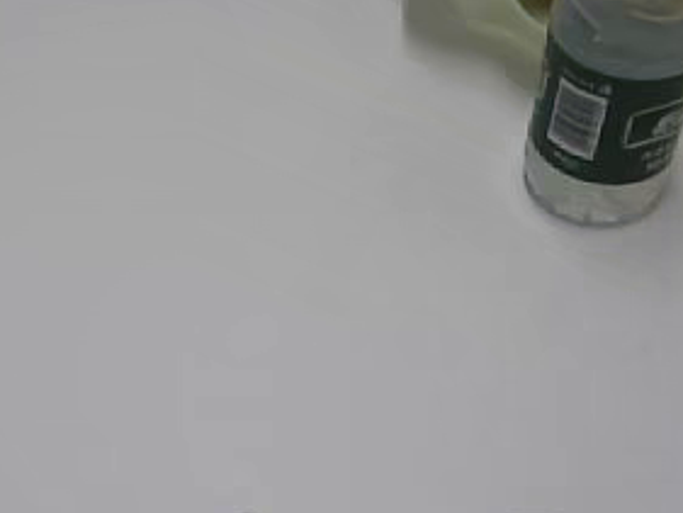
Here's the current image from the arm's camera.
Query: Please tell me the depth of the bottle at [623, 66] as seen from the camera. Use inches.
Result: Approximately 16.8 in
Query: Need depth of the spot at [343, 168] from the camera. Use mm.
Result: Approximately 507 mm
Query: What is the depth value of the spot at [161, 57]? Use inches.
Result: Approximately 21.9 in
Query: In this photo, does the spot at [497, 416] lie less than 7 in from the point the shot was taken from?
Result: No
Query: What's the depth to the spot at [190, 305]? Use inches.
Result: Approximately 17.9 in
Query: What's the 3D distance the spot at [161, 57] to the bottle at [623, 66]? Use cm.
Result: Approximately 22.5 cm
